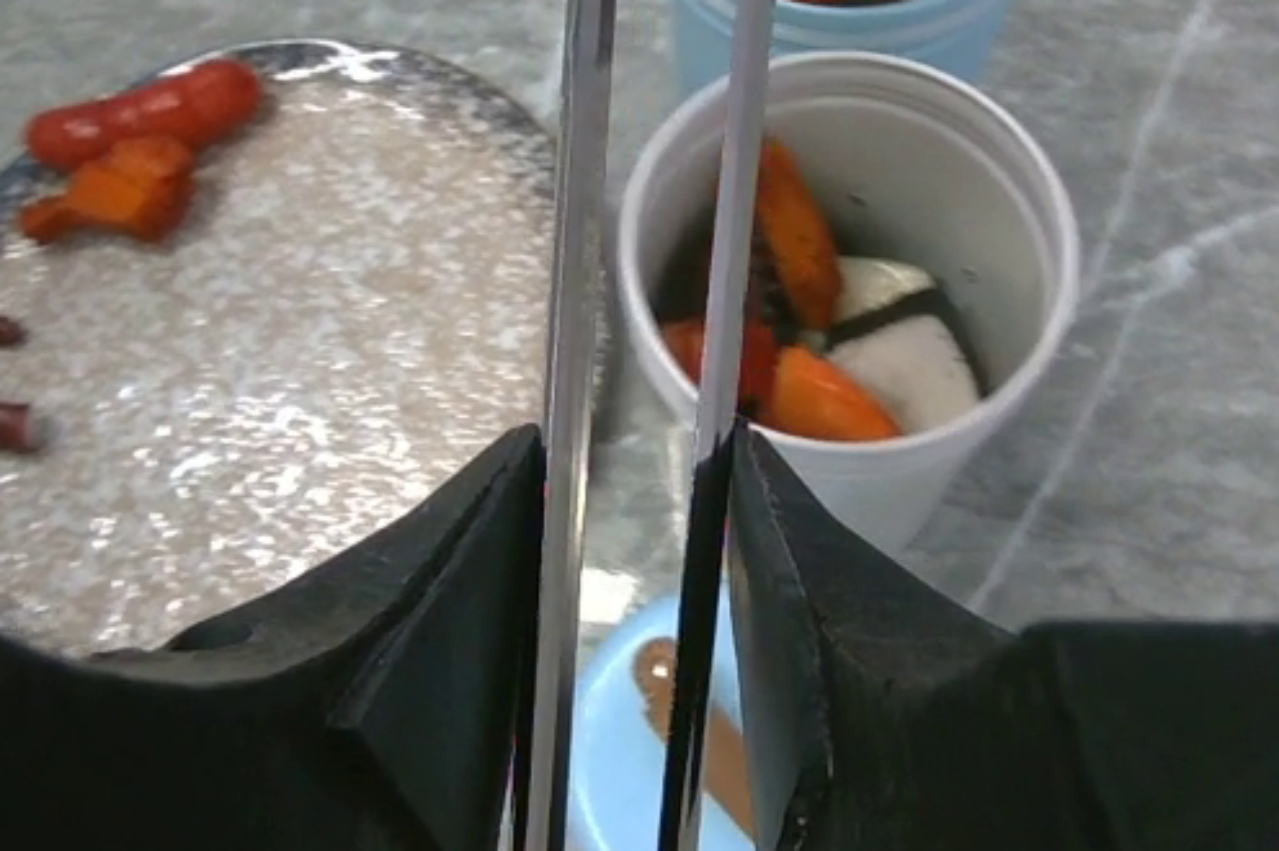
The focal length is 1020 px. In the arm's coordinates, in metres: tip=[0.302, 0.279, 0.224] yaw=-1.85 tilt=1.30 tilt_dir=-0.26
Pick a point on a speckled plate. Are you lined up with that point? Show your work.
Speckled plate: pixel (266, 382)
Going straight down, the gripper lands at: (697, 639)
Error right in the image ≈ -0.161 m
Error up in the image ≈ 0.093 m
Image right, in the arm's axes = (cos(yaw), sin(yaw)) = (cos(-1.85), sin(-1.85)) = (-0.276, -0.961)
Image up, in the arm's axes = (-sin(yaw), cos(yaw)) = (0.961, -0.276)
Move = error right * image right + error up * image up = -0.161 * (-0.276, -0.961) + 0.093 * (0.961, -0.276) = (0.134, 0.129) m
New position = tip + move = (0.302, 0.279) + (0.134, 0.129) = (0.436, 0.408) m
Distance to move = sqrt(0.134^2 + 0.129^2) = 0.186 m
Lined up (within 0.02 m)? 0.186 >= 0.02, so no
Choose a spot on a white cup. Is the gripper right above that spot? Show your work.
White cup: pixel (924, 176)
Going straight down, the gripper lands at: (697, 639)
Error right in the image ≈ 0.069 m
Error up in the image ≈ 0.110 m
Image right, in the arm's axes = (cos(yaw), sin(yaw)) = (cos(-1.85), sin(-1.85)) = (-0.276, -0.961)
Image up, in the arm's axes = (-sin(yaw), cos(yaw)) = (0.961, -0.276)
Move = error right * image right + error up * image up = 0.069 * (-0.276, -0.961) + 0.110 * (0.961, -0.276) = (0.087, -0.097) m
New position = tip + move = (0.302, 0.279) + (0.087, -0.097) = (0.389, 0.182) m
Distance to move = sqrt(0.087^2 + (-0.097)^2) = 0.130 m
Lined up (within 0.02 m)? 0.130 >= 0.02, so no
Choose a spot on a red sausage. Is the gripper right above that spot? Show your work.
Red sausage: pixel (192, 107)
Going straight down, the gripper lands at: (697, 639)
Error right in the image ≈ -0.199 m
Error up in the image ≈ 0.202 m
Image right, in the arm's axes = (cos(yaw), sin(yaw)) = (cos(-1.85), sin(-1.85)) = (-0.276, -0.961)
Image up, in the arm's axes = (-sin(yaw), cos(yaw)) = (0.961, -0.276)
Move = error right * image right + error up * image up = -0.199 * (-0.276, -0.961) + 0.202 * (0.961, -0.276) = (0.249, 0.135) m
New position = tip + move = (0.302, 0.279) + (0.249, 0.135) = (0.551, 0.414) m
Distance to move = sqrt(0.249^2 + 0.135^2) = 0.283 m
Lined up (within 0.02 m)? 0.283 >= 0.02, so no
